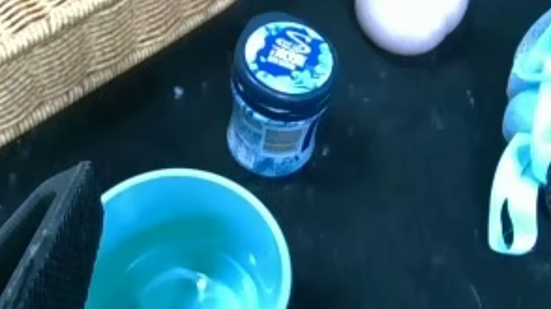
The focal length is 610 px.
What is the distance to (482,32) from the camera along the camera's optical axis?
1.319ft

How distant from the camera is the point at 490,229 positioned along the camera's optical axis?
328mm

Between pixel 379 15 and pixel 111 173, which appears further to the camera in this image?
pixel 379 15

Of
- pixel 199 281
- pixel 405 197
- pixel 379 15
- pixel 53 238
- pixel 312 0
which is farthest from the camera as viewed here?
pixel 312 0

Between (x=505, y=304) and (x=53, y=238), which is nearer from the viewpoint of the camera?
(x=53, y=238)

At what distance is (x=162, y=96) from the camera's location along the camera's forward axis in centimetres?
35.3

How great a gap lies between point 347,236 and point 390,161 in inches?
2.14

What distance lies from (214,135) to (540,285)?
19.7 centimetres

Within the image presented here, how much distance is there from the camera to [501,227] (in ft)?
1.09

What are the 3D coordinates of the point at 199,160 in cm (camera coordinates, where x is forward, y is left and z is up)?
(33.7, 4.2, -0.4)

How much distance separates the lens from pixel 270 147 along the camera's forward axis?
0.31 meters

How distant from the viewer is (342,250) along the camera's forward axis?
320mm

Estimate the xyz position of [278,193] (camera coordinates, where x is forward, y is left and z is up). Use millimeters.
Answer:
(332, -2, -22)

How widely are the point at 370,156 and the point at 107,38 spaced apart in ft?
0.52

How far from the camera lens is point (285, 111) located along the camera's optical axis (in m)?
0.28

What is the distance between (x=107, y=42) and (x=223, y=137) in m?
0.08

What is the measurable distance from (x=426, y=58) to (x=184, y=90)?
0.502 ft

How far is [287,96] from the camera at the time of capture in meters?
0.27

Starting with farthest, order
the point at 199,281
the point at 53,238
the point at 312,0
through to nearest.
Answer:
the point at 312,0, the point at 199,281, the point at 53,238

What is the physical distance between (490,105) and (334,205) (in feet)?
0.40

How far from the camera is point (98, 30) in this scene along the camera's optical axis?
316 mm

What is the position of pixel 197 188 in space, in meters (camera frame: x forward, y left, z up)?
(0.236, 0.030, -0.013)

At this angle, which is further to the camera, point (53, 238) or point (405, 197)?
point (405, 197)
